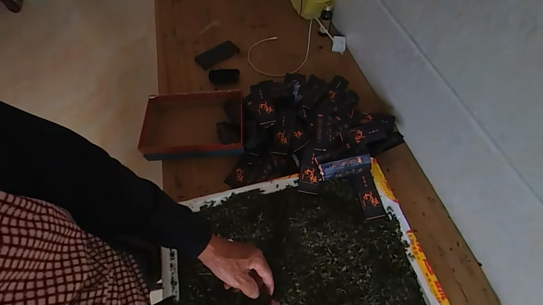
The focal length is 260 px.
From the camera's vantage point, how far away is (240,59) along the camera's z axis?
3.163 ft

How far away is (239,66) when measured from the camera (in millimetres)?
946

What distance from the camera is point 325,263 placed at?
1.890ft

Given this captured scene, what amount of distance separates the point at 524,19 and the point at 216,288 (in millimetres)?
772

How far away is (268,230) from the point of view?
2.046ft

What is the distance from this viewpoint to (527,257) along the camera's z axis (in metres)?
0.508

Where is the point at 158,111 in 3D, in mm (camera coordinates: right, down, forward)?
(-345, -123, 780)

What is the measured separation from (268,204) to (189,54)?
697 mm

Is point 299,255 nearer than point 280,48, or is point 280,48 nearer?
point 299,255

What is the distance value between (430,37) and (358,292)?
0.626m

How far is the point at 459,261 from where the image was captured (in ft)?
2.057

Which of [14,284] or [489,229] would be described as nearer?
[14,284]

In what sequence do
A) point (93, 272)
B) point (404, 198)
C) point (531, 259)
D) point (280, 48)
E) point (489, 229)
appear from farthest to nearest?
point (280, 48) > point (404, 198) > point (489, 229) > point (531, 259) > point (93, 272)

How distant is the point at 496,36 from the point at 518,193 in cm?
29.6

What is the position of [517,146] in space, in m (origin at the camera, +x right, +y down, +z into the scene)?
(0.447, -0.012, 0.461)

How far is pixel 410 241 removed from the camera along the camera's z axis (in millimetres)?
612

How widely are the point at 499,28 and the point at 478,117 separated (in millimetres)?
165

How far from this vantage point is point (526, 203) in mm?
473

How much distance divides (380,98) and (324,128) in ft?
0.901

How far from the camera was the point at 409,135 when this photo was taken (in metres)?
0.812

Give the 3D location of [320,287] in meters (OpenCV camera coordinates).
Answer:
(0.105, 0.291, 0.552)

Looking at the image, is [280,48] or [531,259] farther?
[280,48]

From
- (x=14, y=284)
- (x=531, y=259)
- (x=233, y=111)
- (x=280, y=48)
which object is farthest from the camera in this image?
(x=280, y=48)
